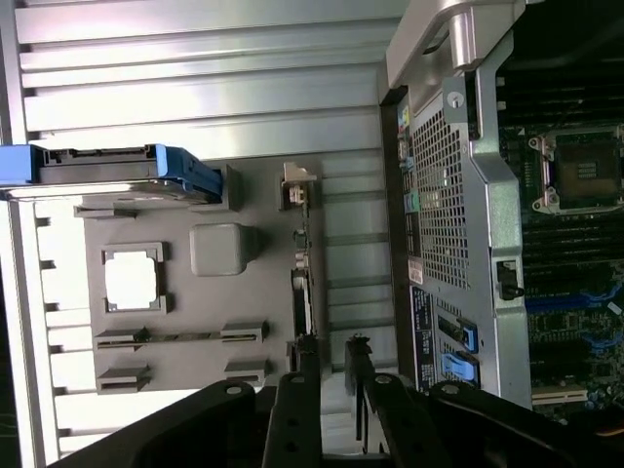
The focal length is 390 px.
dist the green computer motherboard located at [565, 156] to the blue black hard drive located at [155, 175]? ~34.0 centimeters.
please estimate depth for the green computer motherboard ~33.8 centimeters.
